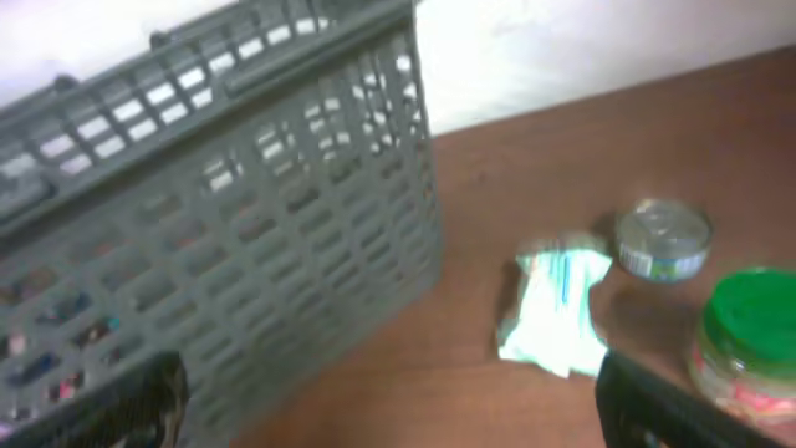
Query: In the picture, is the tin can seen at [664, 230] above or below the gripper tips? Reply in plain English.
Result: The tin can seen at [664, 230] appears above the gripper tips in the picture.
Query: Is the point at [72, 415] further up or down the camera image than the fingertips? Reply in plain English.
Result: In the camera image, the point at [72, 415] appears further down.
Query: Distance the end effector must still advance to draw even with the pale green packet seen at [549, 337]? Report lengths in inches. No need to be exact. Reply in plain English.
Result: Along where the gripper points, the separation between its tips and the pale green packet seen at [549, 337] is 7 inches.
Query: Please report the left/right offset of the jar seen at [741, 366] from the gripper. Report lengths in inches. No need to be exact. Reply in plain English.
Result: With respect to the gripper tips, the lateral displacement of the jar seen at [741, 366] is 8 inches right.
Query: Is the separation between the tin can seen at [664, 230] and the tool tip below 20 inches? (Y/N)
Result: Y
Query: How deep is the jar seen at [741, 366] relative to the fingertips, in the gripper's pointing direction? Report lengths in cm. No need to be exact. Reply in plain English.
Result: Looking down the gripper's axis, the fingertips are behind the jar seen at [741, 366] by 11 centimetres.
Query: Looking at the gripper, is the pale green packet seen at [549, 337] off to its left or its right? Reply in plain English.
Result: With respect to the fingers, the pale green packet seen at [549, 337] is located on the right.
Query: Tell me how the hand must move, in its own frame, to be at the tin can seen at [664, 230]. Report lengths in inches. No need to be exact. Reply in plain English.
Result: In the end effector's own frame, reaching the tin can seen at [664, 230] takes a move of 9 inches right, 3 inches down and 10 inches forward.
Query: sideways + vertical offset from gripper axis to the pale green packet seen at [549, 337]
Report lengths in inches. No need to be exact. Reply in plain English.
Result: The in-plane displacement from the gripper axis to the pale green packet seen at [549, 337] amounts to 5 inches right and 5 inches down.
